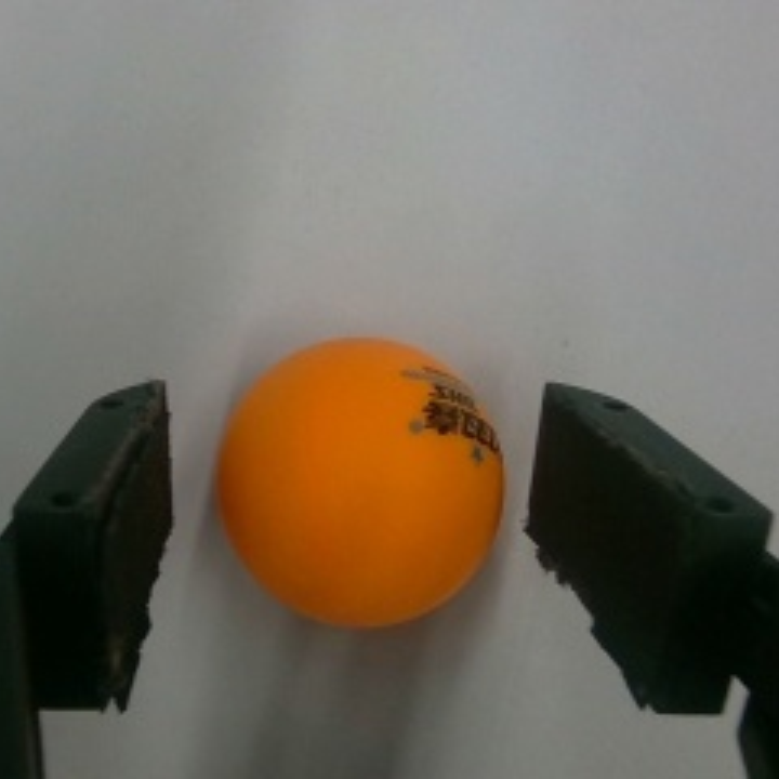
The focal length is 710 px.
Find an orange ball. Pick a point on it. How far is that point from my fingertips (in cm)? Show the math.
Where the fingertips would meet: pixel (352, 436), depth ≈ 11.4 cm
Orange ball: pixel (361, 456), depth ≈ 8.8 cm
Forward = object depth - fingertip depth = 8.8 - 11.4 = -2.6 cm
Right of the fingertips ≈ -0.1 cm
Down from the fingertips ≈ 0.1 cm
Straight-line distance = √(forward² + right² + down²) = √((-2.6)² + (-0.1)² + 0.1²) = 2.6 cm
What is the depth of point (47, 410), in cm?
13.5
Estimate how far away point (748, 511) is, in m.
0.065
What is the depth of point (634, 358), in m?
0.123
